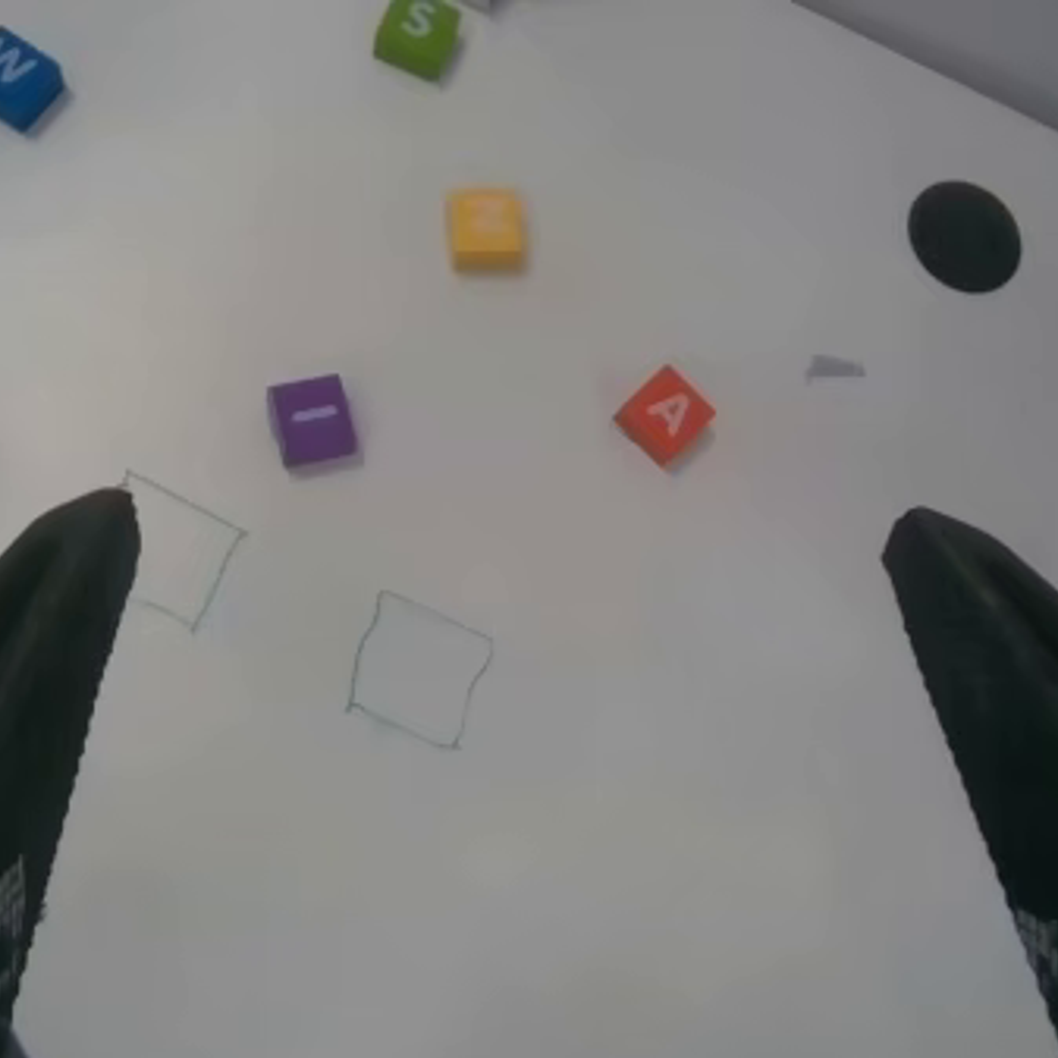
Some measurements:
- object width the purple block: 31 mm
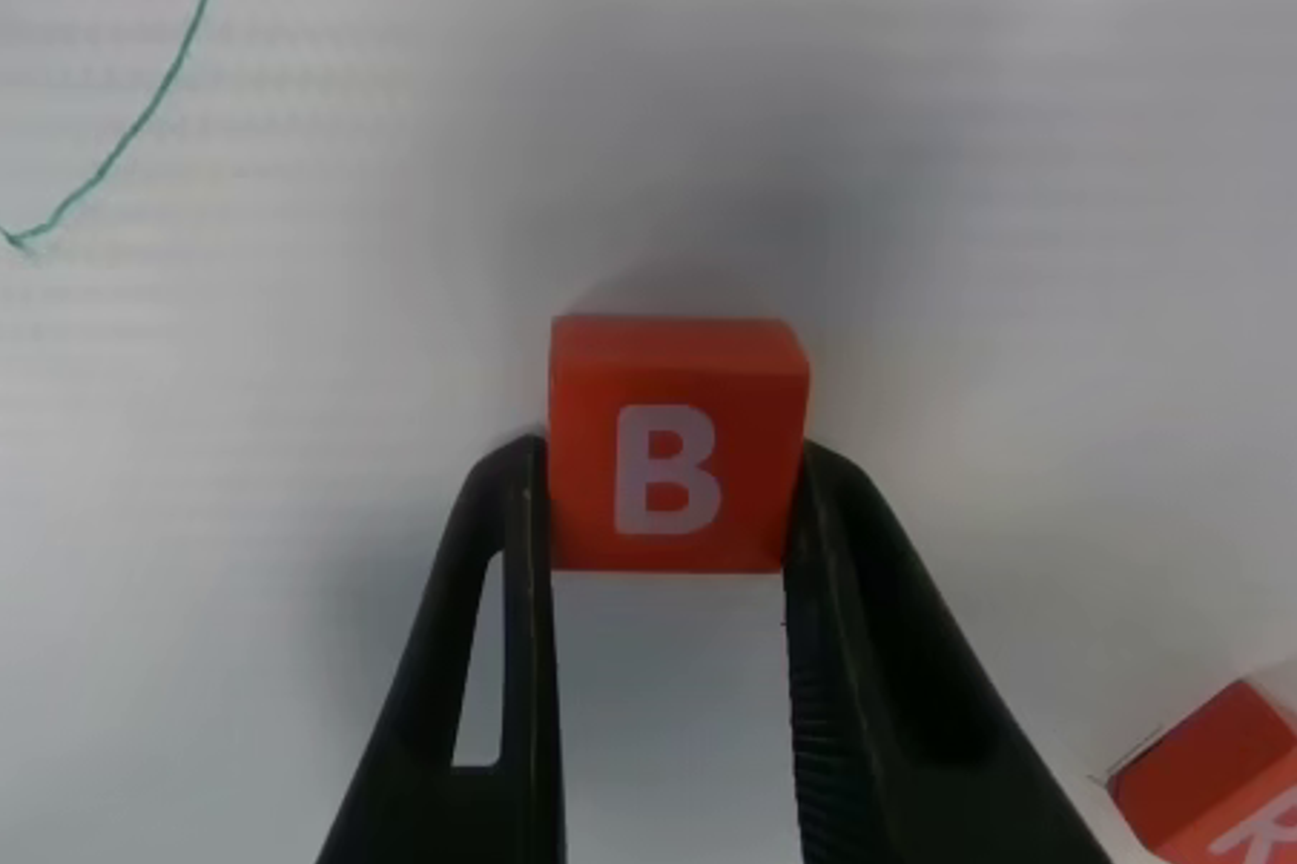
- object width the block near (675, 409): 29 mm
